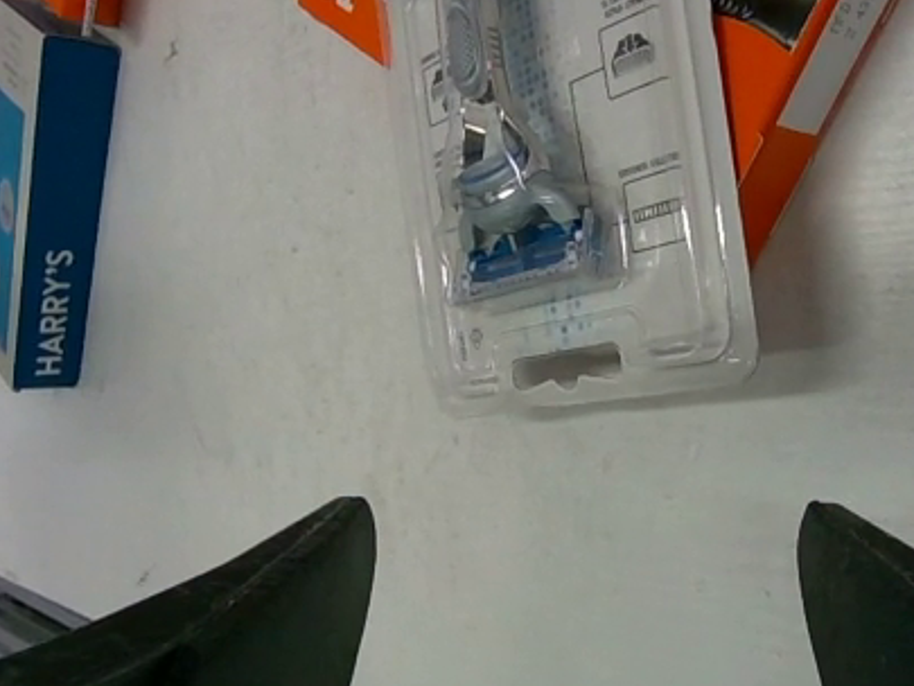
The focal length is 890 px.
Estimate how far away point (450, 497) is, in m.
0.287
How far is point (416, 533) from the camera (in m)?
0.300
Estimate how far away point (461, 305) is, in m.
0.223
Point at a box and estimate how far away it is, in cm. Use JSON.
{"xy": [37, 111], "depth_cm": 41.3}
